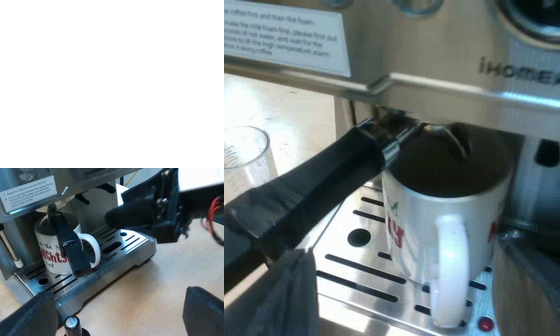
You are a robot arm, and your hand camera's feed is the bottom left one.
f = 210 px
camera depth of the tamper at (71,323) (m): 0.32
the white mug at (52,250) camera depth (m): 0.37
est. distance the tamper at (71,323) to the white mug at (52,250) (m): 0.13
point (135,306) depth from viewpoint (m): 0.43
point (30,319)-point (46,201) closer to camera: point (30,319)
